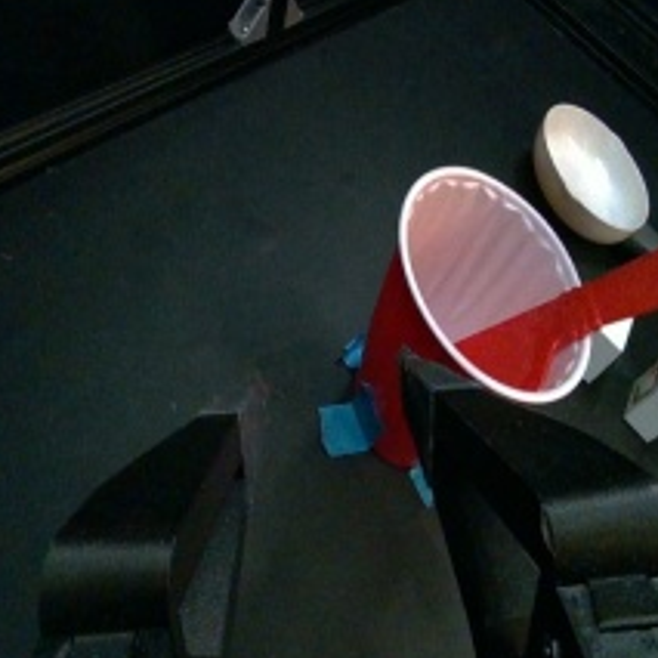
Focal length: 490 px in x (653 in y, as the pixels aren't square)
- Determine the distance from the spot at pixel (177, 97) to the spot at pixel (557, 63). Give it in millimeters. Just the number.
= 516
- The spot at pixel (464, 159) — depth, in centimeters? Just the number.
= 47.8
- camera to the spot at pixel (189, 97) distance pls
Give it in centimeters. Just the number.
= 40.1
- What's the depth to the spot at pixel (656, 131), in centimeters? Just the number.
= 64.4
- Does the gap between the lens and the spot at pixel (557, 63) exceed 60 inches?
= No.
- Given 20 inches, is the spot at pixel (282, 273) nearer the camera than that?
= Yes.
